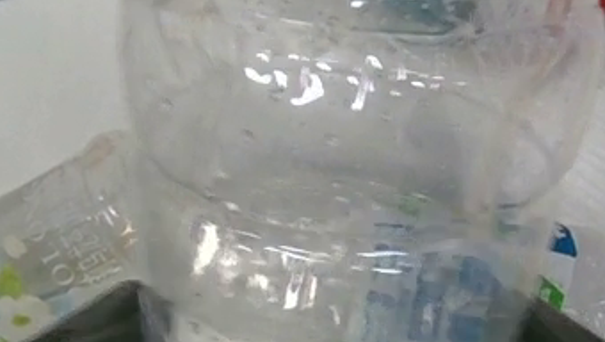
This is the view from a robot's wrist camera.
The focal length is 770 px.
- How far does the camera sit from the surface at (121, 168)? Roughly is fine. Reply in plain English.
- From the lens, the surface at (121, 168) is about 29 cm away.
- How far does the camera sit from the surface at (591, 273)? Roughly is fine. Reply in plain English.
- From the lens, the surface at (591, 273) is about 24 cm away.
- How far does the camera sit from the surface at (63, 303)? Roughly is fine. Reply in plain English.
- From the lens, the surface at (63, 303) is about 29 cm away.
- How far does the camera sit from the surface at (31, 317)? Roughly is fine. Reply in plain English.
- From the lens, the surface at (31, 317) is about 29 cm away.
